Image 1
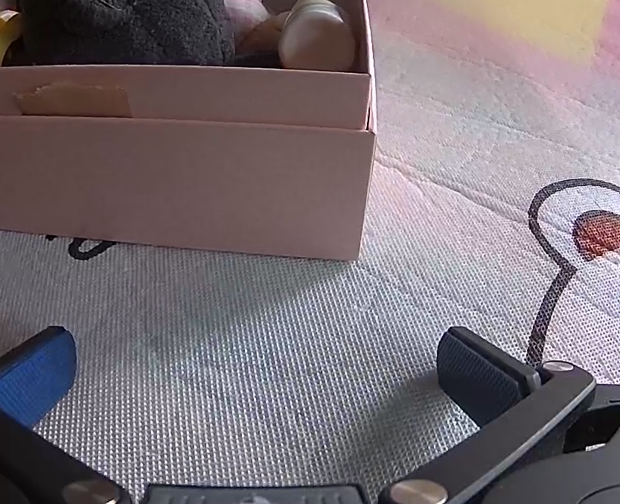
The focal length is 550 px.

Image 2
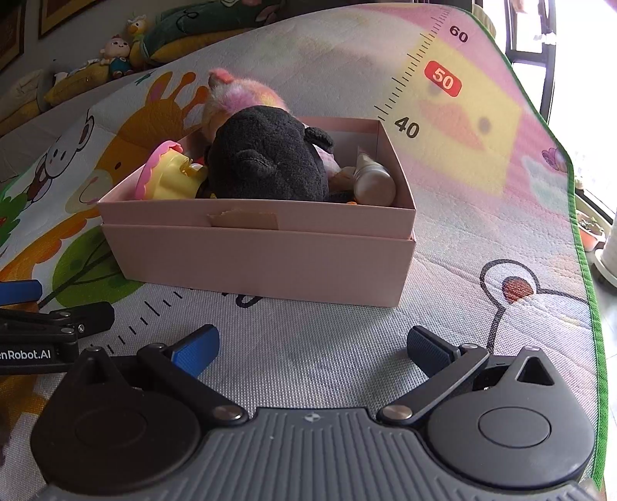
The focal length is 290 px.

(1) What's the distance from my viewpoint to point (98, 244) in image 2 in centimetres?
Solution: 22.1
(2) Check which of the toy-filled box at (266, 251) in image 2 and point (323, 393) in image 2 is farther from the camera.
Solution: toy-filled box at (266, 251) in image 2
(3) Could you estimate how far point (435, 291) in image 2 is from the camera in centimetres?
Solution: 17.8
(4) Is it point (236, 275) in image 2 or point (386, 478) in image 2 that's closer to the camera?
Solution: point (386, 478) in image 2
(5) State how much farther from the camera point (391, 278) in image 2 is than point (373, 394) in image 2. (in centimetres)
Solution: 2.6
